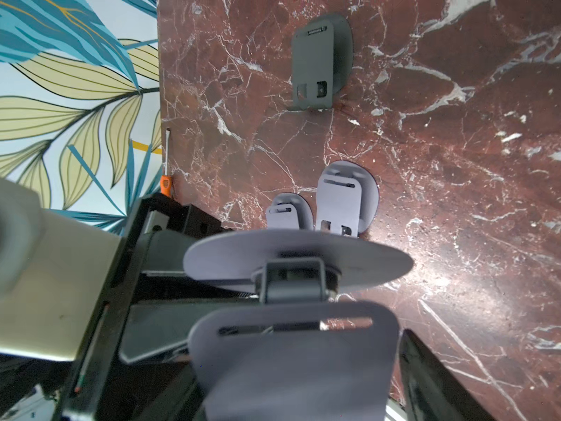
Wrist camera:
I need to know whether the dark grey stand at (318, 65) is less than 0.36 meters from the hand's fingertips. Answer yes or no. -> Yes.
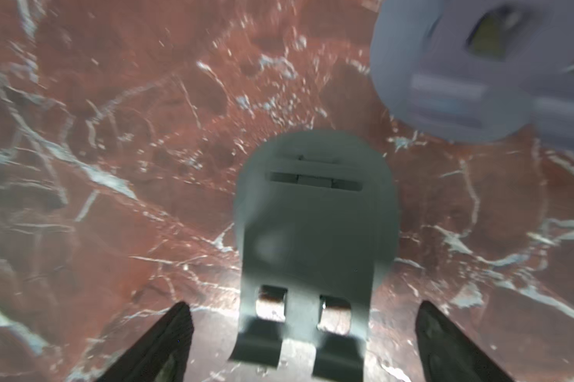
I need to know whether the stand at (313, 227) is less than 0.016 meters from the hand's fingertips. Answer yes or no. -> No.
